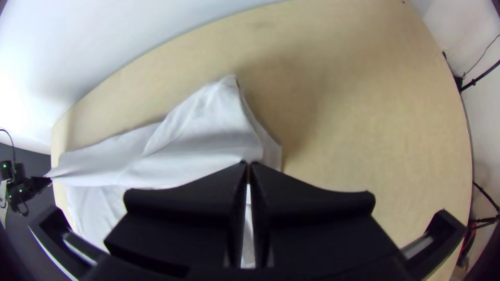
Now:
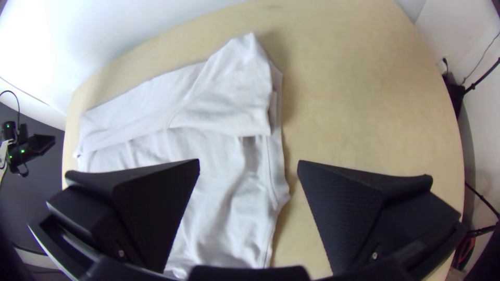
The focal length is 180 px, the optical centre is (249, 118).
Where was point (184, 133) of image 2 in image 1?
hidden
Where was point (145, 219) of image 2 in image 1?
on the gripper
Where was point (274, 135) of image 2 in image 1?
hidden
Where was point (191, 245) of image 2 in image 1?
out of view
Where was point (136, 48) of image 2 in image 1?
[98, 84]
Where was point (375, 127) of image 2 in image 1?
[392, 200]
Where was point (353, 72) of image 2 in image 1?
[375, 129]
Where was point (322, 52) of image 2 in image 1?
[335, 101]
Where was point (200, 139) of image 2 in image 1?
hidden
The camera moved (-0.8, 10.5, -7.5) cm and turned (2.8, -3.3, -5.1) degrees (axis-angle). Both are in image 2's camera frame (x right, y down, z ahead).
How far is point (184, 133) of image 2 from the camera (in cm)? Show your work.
Same point in image 1: hidden, so can't triangulate
Depth: about 27.4 cm
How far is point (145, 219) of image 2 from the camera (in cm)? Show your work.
Same point in image 1: it moves with the camera, so can't triangulate
Depth: about 5.6 cm
